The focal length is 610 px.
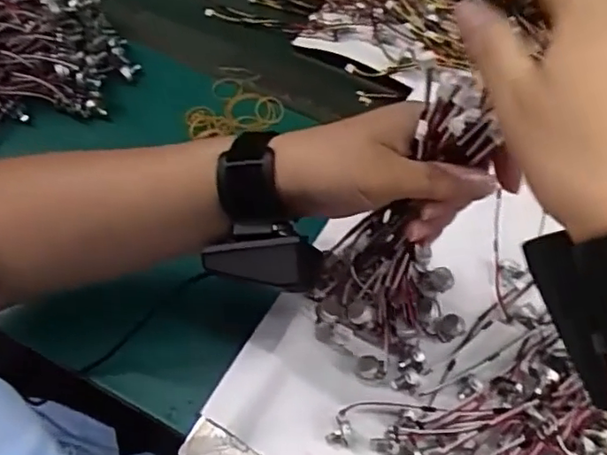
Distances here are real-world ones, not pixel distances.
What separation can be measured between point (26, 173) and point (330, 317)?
0.706ft

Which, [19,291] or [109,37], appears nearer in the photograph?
[19,291]

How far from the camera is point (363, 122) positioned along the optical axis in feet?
1.116

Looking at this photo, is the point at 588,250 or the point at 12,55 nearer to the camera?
the point at 588,250

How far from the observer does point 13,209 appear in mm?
376

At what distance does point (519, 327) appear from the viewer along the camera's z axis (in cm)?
47.5

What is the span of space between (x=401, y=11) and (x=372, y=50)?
0.158 ft

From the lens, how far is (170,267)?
0.414m

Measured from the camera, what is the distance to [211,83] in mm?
601

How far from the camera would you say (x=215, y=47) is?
0.626 m

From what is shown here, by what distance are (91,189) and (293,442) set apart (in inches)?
8.65

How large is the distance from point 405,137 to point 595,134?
0.464 ft

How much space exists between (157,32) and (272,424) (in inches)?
16.55

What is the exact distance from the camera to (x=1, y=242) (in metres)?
0.382

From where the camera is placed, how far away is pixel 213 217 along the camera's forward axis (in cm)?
37.1

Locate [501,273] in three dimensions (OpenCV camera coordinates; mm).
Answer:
(159, 37, 491)

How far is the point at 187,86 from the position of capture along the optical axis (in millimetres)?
602

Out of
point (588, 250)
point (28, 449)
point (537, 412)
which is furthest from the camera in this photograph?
point (537, 412)

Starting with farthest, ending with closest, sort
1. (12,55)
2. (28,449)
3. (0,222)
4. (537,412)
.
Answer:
(12,55), (537,412), (0,222), (28,449)

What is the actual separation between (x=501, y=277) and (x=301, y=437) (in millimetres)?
202

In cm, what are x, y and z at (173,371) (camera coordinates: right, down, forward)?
(-9.7, 10.8, 45.9)

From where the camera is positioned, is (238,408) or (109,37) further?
(109,37)

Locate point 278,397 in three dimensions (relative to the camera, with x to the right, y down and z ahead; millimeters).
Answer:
(-18, 121, 436)
